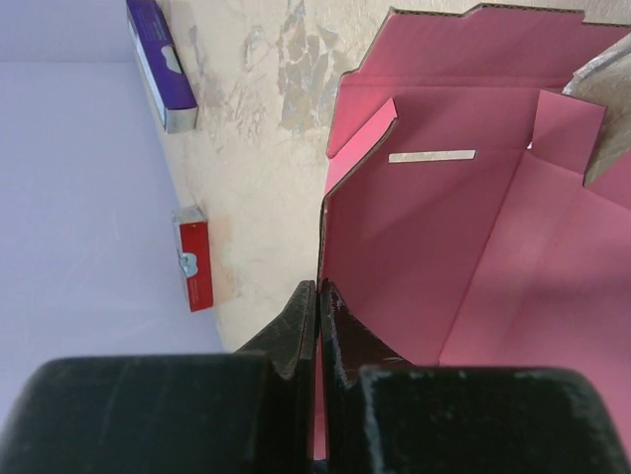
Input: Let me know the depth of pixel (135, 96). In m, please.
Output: 0.797
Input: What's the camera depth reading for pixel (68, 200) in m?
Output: 0.697
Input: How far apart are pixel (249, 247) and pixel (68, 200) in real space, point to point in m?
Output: 0.442
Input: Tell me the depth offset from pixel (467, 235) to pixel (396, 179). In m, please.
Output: -0.027
